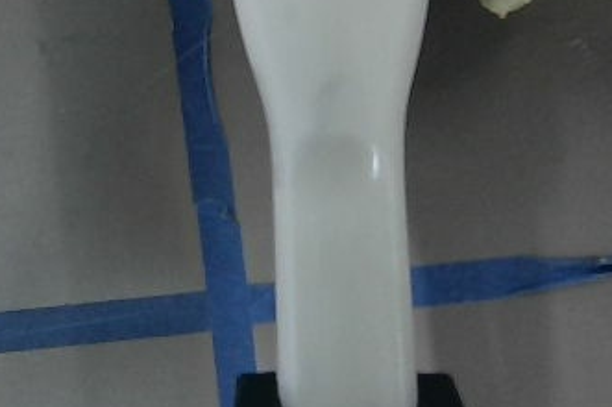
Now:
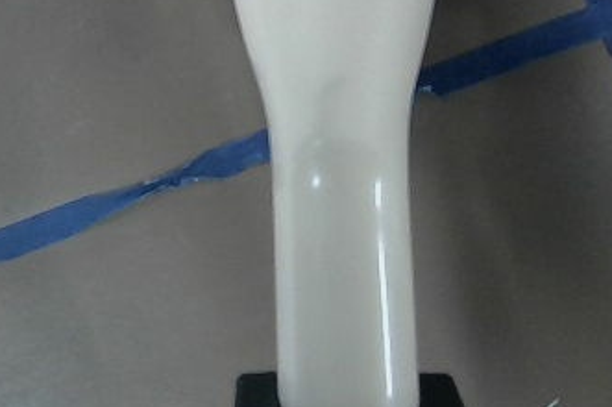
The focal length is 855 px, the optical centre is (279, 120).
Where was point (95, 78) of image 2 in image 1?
[572, 117]
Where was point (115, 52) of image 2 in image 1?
[607, 91]
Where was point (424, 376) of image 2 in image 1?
on the gripper
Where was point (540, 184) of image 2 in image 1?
out of view
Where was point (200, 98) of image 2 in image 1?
out of view
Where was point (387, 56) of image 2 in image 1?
moved
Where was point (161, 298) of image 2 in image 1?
[581, 398]
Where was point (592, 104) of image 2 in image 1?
out of view
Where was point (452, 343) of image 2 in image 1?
out of view
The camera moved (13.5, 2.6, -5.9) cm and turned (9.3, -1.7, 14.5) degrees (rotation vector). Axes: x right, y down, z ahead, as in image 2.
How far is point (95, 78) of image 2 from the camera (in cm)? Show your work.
Match in image 1: (572, 117)
Lens distortion: small
Without the rotation = (572, 117) rotated by (-9.3, 1.7, -14.5) degrees = (610, 178)
Disparity in x = 610 - 95 = 515 px
Pixels from centre = 610 - 279 = 331 px
Depth = (focal length * move right - pixels from centre * move ahead) / disparity = (855 * 13.5 - 331 * (-5.9)) / 515 = (11542.5 - (-1952.9)) / 515 = 13495.4 / 515 = 26.2 cm
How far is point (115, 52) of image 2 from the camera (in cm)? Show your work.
Match in image 1: (607, 91)
Lens distortion: small
Without the rotation = (607, 91) rotated by (-9.3, 1.7, -14.5) degrees = (636, 144)
Disparity in x = 636 - 115 = 521 px
Pixels from centre = 636 - 279 = 357 px
Depth = (focal length * move right - pixels from centre * move ahead) / disparity = (855 * 13.5 - 357 * (-5.9)) / 521 = (11542.5 - (-2106.3)) / 521 = 13648.8 / 521 = 26.2 cm
